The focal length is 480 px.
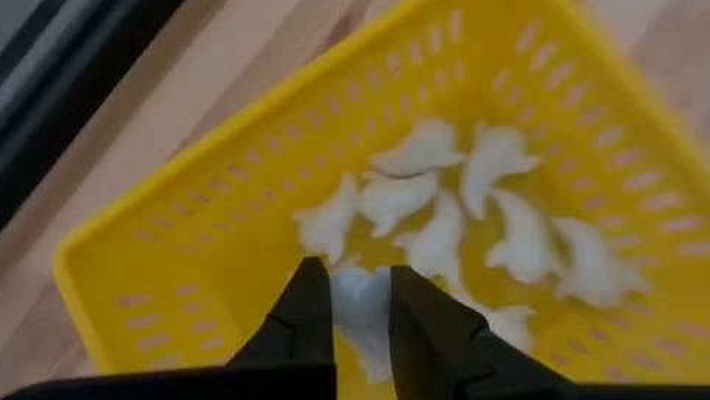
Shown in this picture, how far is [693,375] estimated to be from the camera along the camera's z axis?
0.108 metres

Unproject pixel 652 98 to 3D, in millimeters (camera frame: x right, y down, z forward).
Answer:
(68, -23, 110)

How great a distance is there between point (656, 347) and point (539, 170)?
62 mm

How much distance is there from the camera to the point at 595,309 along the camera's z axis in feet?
0.493

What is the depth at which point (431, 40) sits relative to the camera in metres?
0.138

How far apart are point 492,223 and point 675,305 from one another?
0.180 ft

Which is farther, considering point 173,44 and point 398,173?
point 173,44

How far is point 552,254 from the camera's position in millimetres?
153

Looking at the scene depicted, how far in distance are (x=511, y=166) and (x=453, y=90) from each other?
33 mm

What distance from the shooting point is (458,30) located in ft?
0.454

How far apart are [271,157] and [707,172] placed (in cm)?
11.0

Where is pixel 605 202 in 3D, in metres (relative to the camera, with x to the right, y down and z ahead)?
(0.074, 0.001, 0.142)

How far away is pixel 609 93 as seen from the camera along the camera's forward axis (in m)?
0.116

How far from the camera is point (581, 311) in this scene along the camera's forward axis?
152mm

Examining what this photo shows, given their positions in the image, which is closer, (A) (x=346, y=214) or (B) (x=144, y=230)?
(B) (x=144, y=230)

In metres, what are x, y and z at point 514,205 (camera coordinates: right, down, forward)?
(0.052, 0.002, 0.156)

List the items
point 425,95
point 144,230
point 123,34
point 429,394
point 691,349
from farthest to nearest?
1. point 123,34
2. point 425,95
3. point 144,230
4. point 691,349
5. point 429,394

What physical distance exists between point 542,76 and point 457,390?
0.100 metres

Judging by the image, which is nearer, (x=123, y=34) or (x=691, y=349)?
(x=691, y=349)

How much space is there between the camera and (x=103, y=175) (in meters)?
0.193

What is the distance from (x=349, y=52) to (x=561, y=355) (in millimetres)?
112

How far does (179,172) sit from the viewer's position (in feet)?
0.414

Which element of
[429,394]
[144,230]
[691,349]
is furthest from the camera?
[144,230]
